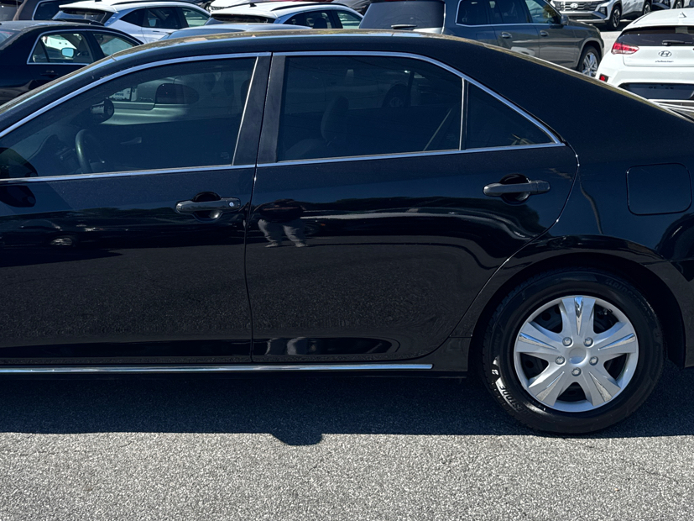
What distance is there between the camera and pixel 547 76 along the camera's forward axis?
167 inches

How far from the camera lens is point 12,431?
162 inches

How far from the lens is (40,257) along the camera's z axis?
12.7ft

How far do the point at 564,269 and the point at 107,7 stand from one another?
1222cm

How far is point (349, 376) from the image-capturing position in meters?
4.16

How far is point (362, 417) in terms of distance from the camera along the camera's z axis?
171 inches

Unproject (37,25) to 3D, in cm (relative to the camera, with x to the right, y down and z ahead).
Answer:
(-359, -273, 1082)

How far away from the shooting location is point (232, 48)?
413 cm

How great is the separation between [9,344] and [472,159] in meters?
2.09

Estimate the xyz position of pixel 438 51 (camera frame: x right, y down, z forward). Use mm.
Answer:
(392, -904, 4191)

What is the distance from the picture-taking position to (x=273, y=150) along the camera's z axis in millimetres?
3977

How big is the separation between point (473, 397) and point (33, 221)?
2.17 m

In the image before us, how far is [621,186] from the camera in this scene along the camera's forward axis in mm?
4081

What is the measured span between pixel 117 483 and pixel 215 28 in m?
11.1

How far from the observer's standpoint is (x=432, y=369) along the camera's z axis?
4154 millimetres

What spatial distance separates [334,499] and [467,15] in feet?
36.6

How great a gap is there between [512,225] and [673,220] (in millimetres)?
676

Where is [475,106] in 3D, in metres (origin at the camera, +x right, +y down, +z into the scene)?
(0.54, -0.65, 4.12)
